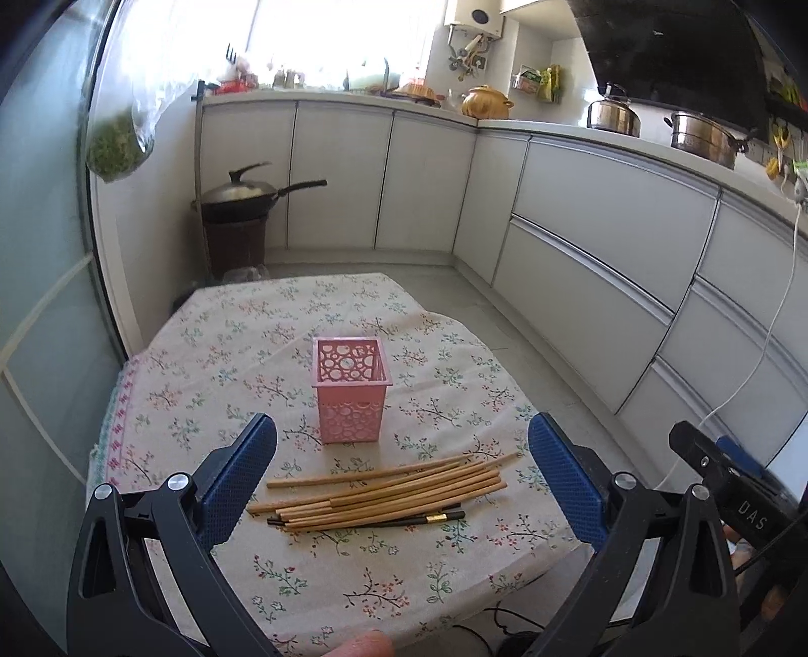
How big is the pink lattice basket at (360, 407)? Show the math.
Physical span ≈ 12.1 cm
Edge pixels: (350, 337), (354, 441)
Span in pixels = √((354 − 350)² + (441 − 337)²) = 104 px
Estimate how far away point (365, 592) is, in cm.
20.2
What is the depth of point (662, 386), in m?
0.55
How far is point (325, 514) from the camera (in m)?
0.26
